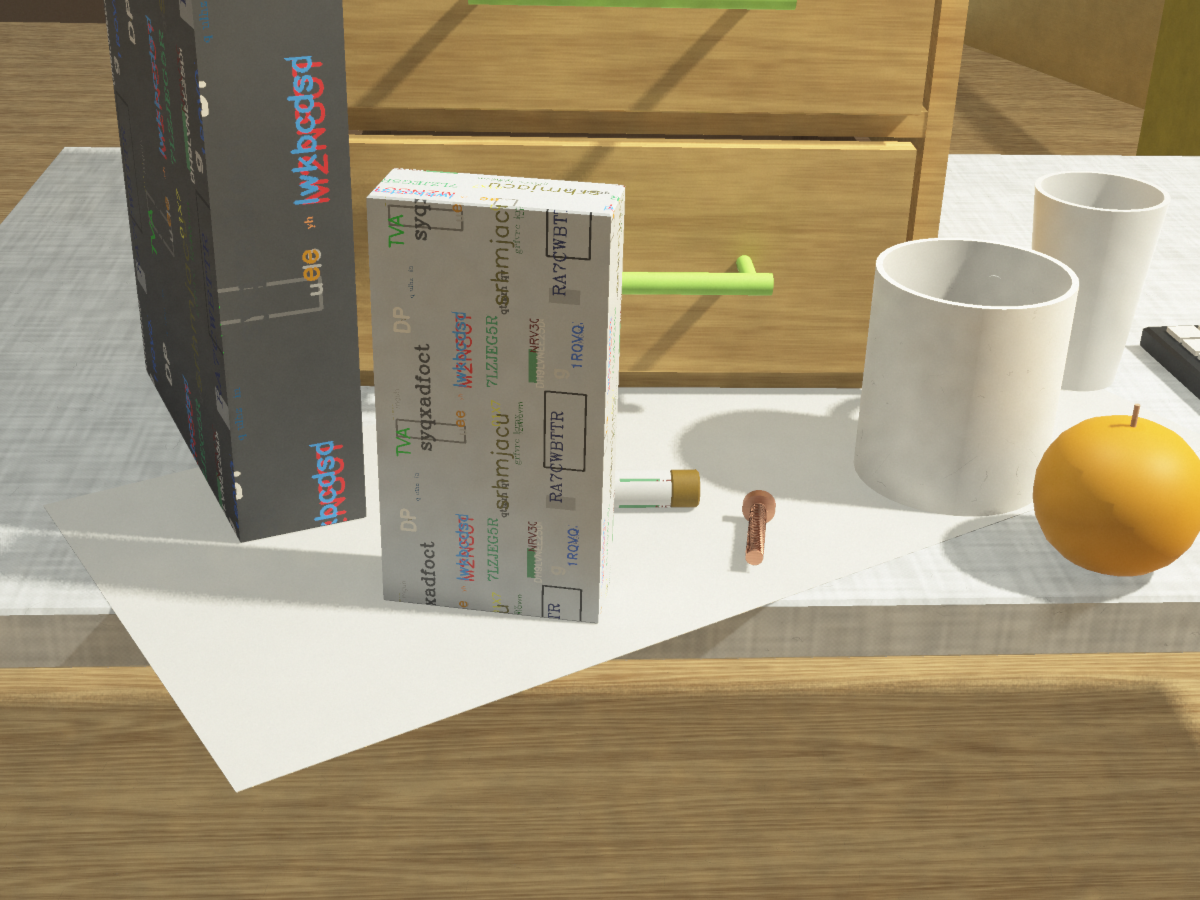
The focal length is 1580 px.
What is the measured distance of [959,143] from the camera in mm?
4110

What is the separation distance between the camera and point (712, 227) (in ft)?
2.614

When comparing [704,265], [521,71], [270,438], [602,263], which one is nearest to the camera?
[602,263]

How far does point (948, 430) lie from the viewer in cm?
71.4

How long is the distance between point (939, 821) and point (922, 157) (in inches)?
43.63

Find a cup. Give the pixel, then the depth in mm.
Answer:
(1099,260), 817 mm

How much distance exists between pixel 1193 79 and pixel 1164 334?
8.254 ft

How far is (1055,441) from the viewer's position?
685mm

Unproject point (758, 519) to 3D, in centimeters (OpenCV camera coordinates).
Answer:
(7.1, 3.1, 70.1)

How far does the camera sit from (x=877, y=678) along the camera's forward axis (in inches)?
77.55

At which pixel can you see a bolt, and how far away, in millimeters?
(757, 518), 703 millimeters

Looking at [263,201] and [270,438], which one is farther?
[270,438]

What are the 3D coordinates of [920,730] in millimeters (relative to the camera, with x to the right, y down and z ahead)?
(382, 334, 1877)

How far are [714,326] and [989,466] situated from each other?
17.1cm

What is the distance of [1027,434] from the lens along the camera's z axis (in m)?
0.720

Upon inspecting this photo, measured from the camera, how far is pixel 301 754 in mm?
564

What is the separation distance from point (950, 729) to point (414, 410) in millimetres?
1404

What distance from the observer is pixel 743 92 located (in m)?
0.766

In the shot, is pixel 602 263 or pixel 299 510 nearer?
pixel 602 263
